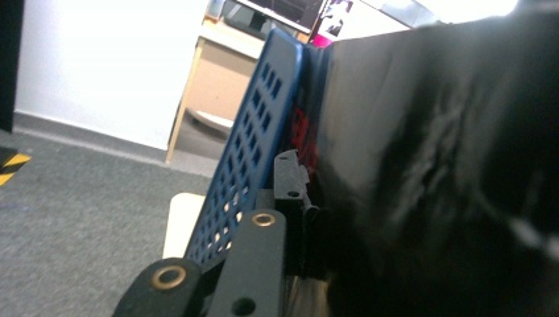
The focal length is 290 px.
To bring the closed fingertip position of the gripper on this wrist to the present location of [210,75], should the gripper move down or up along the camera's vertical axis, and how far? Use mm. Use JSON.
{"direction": "up", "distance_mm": 404}

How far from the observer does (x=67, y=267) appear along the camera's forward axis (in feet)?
2.797

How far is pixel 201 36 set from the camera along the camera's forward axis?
125.6cm

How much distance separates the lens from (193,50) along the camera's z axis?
1.268m

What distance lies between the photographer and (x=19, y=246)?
847mm

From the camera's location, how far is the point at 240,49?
1.323 meters

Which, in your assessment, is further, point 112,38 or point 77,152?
point 77,152

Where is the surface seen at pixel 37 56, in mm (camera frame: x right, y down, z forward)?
(-991, -417, 1158)

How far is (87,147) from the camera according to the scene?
1.347 meters

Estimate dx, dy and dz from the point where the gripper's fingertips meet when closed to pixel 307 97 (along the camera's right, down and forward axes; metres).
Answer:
(0.002, -0.033, 0.005)

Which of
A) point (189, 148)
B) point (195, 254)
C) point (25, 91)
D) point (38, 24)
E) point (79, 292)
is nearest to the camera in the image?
point (195, 254)

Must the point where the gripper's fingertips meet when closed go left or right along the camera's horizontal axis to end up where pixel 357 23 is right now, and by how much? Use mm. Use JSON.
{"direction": "right", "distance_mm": 465}

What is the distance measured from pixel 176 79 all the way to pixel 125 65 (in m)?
0.212

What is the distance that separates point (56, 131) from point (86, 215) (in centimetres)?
54.9

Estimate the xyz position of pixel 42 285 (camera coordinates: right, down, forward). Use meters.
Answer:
(-0.658, 0.352, 0.786)

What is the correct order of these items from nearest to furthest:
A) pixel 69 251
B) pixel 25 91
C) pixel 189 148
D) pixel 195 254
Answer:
pixel 195 254
pixel 69 251
pixel 25 91
pixel 189 148

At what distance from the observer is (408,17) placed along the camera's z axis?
1749mm

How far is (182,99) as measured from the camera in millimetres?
1381

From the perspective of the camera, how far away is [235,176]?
0.191 metres

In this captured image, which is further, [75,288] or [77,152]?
[77,152]

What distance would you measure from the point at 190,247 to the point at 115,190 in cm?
110.4

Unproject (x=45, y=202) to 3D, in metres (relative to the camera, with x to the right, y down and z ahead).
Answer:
(-0.834, 0.157, 1.006)

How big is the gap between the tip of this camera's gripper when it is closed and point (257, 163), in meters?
0.055

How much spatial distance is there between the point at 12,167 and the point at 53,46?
500mm

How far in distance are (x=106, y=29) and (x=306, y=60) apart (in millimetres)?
1344

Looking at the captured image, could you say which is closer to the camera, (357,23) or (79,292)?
(79,292)

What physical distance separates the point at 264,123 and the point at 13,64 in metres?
1.241
